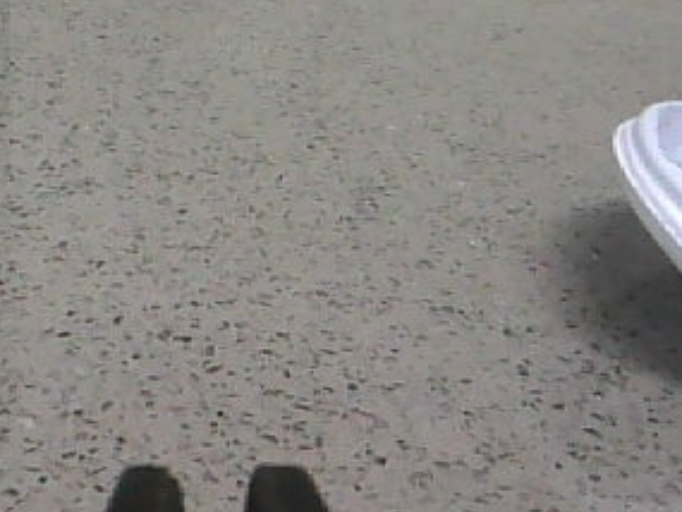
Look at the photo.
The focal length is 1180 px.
Give the 3D distance separating pixel (568, 400) and pixel (532, 120). Measure in inches. 5.8
Who's farther from the camera here, pixel (405, 245) or pixel (56, 506)? pixel (405, 245)
Please tell me the depth of pixel (565, 247) as seen from the camera. Measure in inches. 12.4
Work out whether pixel (202, 491) or pixel (568, 400) is the more distant one. pixel (568, 400)
Tell me how far into the scene pixel (80, 120) sits, measured from the camera. Measure in inches. 13.0
